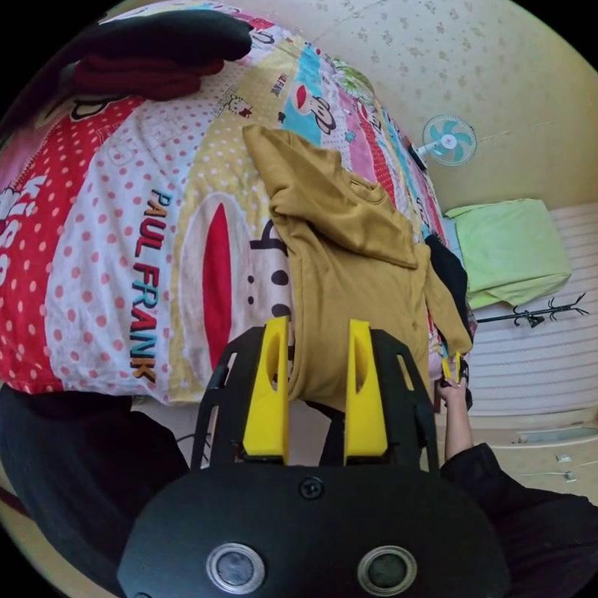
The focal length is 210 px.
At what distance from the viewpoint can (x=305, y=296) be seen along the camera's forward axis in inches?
8.98

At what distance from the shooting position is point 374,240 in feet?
1.243

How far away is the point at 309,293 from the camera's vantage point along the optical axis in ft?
0.756

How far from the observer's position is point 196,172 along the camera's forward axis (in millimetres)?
197

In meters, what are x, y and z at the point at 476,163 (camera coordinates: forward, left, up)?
(1.169, -1.419, 1.201)

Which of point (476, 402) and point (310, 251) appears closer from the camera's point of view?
point (310, 251)

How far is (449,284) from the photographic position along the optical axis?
2.113 ft

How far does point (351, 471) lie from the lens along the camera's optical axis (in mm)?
44

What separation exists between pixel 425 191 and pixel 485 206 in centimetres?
119.5

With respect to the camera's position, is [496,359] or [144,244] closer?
[144,244]

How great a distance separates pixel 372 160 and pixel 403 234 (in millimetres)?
282

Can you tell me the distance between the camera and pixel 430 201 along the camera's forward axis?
3.334 feet

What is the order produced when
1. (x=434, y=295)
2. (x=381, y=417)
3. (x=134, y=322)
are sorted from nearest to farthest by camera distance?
(x=381, y=417)
(x=134, y=322)
(x=434, y=295)

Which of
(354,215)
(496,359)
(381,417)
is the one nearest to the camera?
(381,417)

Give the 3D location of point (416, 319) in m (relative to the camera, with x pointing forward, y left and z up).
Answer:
(0.449, -0.278, -0.043)

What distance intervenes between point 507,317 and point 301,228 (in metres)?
2.144

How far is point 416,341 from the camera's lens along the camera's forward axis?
1.344 ft

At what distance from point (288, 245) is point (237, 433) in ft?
0.680

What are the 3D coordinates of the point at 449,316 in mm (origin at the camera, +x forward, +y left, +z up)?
(585, -492, -45)

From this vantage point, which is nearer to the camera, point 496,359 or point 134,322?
point 134,322

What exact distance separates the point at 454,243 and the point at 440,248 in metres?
1.457

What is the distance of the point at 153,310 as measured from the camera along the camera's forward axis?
14.6 cm

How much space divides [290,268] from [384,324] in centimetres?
19.9
